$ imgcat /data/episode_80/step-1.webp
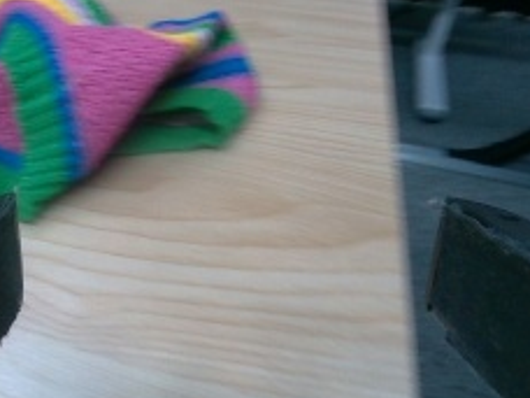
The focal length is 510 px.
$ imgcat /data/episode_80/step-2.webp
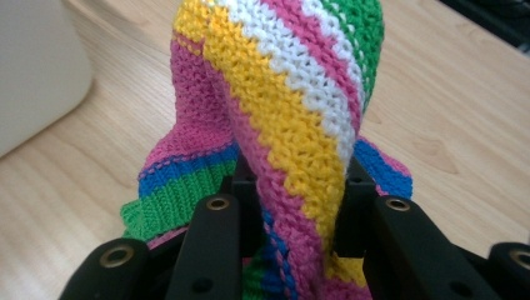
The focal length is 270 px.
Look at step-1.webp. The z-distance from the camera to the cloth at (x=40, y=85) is 7.0 inches.
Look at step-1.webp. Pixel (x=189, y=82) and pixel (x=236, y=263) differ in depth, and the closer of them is pixel (x=236, y=263).
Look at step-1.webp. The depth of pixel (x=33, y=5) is 7.8 inches.
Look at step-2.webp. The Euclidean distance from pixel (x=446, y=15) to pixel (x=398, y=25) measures 2.8 inches.
